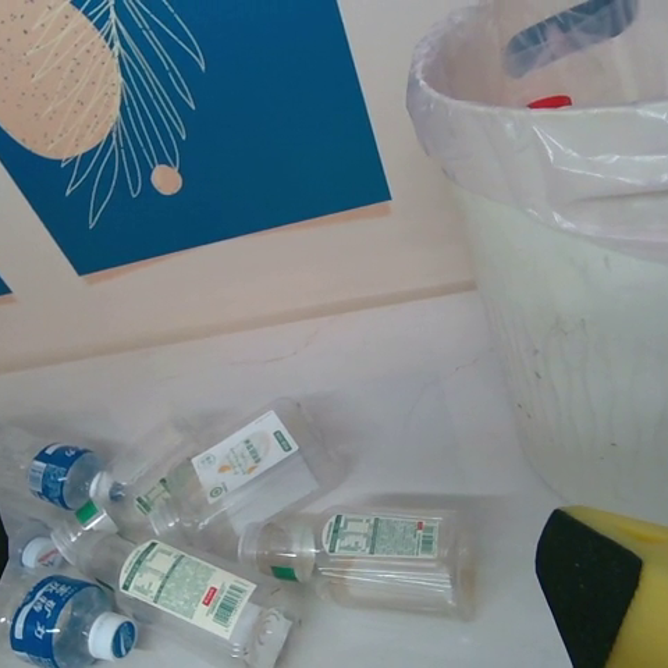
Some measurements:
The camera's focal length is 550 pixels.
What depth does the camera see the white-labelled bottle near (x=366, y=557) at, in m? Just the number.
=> 0.351
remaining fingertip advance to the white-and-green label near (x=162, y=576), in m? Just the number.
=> 0.200
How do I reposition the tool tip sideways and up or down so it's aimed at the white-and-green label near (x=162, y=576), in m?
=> 0.076 to the left, 0.258 down
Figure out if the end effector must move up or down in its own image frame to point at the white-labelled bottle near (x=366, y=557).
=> down
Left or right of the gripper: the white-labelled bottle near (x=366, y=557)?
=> right
